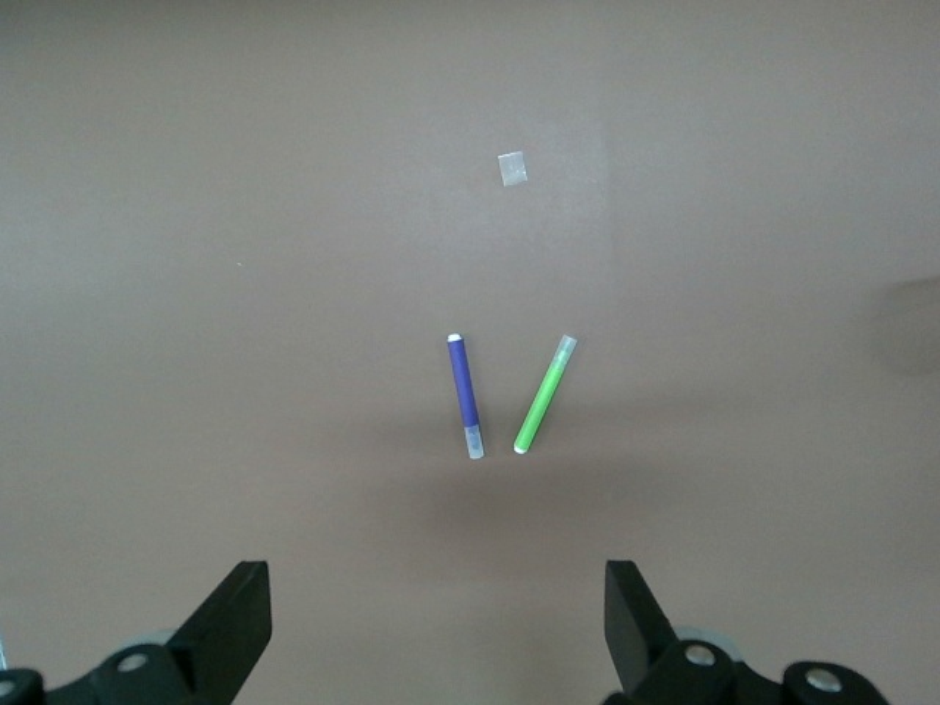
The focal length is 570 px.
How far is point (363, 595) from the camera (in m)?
0.646
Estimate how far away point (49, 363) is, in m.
0.636
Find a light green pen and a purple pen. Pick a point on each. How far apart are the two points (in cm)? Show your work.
Light green pen: pixel (547, 389), depth ≈ 57.9 cm
Purple pen: pixel (456, 341), depth ≈ 58.1 cm
Difference in the image plane ≈ 10.5 cm
Depth difference = 58.1 - 57.9 = 0.2 cm
Total distance = √(difference in the image plane² + depth difference²) = √(10.5² + 0.2²) = 10.5 cm
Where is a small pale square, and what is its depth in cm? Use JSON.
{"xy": [510, 162], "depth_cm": 55.2}
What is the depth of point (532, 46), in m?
0.531
